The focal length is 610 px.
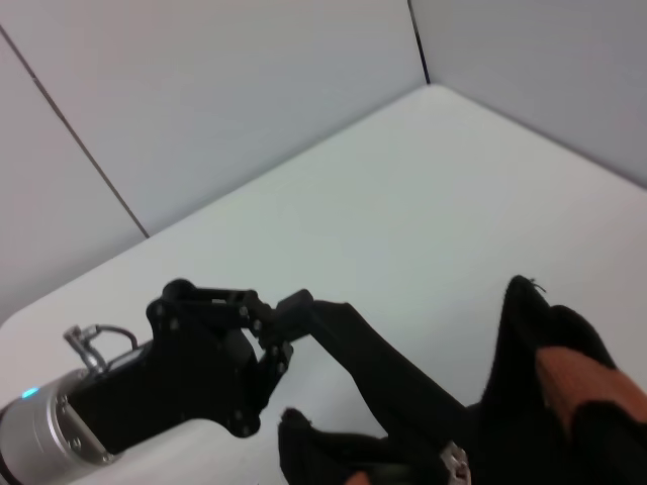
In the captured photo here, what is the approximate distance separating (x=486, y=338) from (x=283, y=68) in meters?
0.386

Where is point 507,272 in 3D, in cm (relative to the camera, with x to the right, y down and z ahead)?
(14.4, 2.3, 49.8)

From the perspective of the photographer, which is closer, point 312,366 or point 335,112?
point 312,366

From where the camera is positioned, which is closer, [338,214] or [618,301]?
[618,301]

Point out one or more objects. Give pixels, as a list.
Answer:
- bag (546,405)

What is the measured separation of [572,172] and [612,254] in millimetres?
110

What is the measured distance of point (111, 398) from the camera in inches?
11.79

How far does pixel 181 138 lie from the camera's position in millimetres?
674

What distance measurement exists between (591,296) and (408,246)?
16.3 centimetres

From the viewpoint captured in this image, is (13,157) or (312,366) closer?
(312,366)

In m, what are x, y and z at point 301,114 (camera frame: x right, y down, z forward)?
(-0.034, -0.152, 0.720)

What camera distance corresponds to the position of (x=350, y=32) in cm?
69.2

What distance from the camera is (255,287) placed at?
22.99 inches

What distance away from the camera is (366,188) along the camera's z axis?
25.28 inches

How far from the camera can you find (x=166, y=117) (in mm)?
655

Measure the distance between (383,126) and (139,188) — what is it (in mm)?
288

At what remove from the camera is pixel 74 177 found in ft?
2.122

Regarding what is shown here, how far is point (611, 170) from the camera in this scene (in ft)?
1.828
